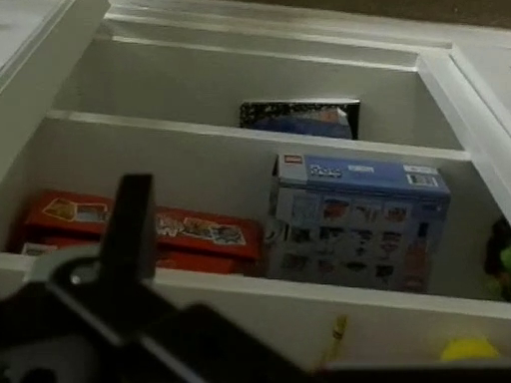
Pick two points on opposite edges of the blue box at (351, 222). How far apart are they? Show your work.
Actual size ≈ 19.7 cm
Opposite edges: (272, 215), (441, 230)
Size in the image = √((441 − 272)² + (230 − 215)²) = 170 px
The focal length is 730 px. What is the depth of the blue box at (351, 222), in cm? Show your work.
Distance = focal length × actual size ÷ size in the image = 730 × 19.7 ÷ 170 = 84.6 cm
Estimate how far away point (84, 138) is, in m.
0.887
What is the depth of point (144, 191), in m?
0.148
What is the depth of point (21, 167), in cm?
87.1
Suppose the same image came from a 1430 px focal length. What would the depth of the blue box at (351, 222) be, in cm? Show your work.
Distance = focal length × actual size ÷ size in the image = 1430 × 19.7 ÷ 170 = 165.7 cm
